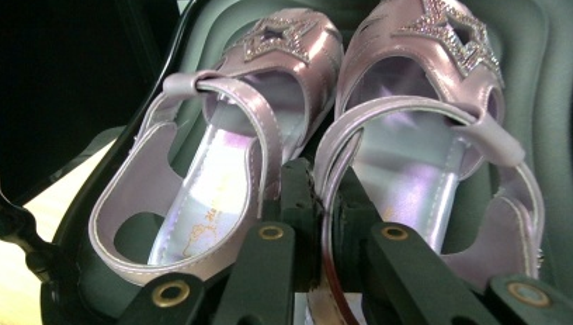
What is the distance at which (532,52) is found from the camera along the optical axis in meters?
0.161

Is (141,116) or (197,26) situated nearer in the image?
(141,116)

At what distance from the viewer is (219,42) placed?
0.237 metres

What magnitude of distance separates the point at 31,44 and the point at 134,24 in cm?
34.5

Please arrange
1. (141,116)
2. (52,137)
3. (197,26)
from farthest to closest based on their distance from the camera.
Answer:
(52,137)
(197,26)
(141,116)

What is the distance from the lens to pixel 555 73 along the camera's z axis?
5.97 inches

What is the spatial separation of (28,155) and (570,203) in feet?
5.030

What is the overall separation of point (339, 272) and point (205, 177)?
10.1cm

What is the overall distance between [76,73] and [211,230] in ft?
4.505

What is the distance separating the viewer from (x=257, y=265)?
0.201ft

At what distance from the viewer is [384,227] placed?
0.237 feet

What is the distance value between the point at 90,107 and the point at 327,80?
143.5cm

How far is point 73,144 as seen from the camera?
1.306 metres

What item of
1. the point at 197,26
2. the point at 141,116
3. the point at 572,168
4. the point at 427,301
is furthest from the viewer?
the point at 197,26

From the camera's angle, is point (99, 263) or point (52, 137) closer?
point (99, 263)

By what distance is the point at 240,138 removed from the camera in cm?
16.9

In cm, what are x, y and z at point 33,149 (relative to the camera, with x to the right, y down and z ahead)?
(-98.4, -4.9, 117.9)

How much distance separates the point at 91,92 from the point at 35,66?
21.2cm

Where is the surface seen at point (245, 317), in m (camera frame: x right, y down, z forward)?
(-0.007, 0.025, 0.049)

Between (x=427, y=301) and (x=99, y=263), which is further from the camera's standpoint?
(x=99, y=263)

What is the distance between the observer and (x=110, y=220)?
0.099 meters

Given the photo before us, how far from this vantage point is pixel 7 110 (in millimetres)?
1067

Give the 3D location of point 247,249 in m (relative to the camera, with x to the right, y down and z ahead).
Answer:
(-0.008, 0.019, 0.066)
